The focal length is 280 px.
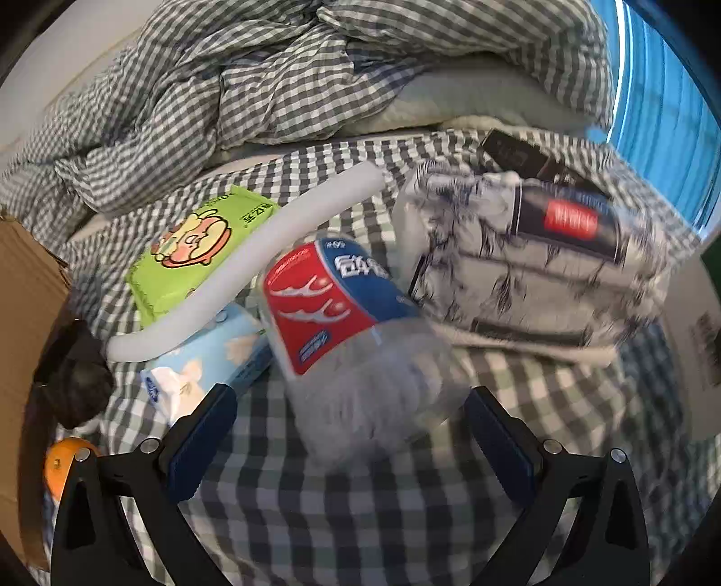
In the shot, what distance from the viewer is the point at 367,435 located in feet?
0.257

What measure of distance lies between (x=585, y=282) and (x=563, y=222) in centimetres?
2.2

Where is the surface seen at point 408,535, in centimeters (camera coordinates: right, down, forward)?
(2.3, 9.2, 8.2)

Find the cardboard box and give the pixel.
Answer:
(27, 316)

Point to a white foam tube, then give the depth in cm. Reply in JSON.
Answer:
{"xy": [253, 257], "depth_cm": 11.2}

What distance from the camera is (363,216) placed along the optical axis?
209 millimetres

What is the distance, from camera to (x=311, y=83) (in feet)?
0.798

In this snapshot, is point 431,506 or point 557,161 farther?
point 557,161

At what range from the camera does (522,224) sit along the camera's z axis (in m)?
0.066

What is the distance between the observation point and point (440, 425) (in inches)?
4.43

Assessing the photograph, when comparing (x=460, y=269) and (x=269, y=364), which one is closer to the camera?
(x=460, y=269)

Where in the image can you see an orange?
(59,464)

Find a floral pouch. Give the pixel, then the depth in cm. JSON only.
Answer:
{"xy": [527, 275], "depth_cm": 7.3}

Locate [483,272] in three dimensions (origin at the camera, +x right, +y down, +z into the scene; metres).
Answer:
(0.043, -0.011, 0.081)

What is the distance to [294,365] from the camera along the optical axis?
0.289 ft

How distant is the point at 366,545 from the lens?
0.082 meters

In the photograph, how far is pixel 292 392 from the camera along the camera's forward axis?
0.289 ft

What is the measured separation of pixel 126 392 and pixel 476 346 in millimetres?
219

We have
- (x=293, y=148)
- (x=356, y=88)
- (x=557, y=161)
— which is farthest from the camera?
(x=293, y=148)

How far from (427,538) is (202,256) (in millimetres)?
204

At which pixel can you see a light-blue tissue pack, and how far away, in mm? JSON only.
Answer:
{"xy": [212, 361], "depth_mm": 126}

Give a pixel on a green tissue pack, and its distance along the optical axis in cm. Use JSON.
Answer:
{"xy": [194, 253], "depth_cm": 17.0}
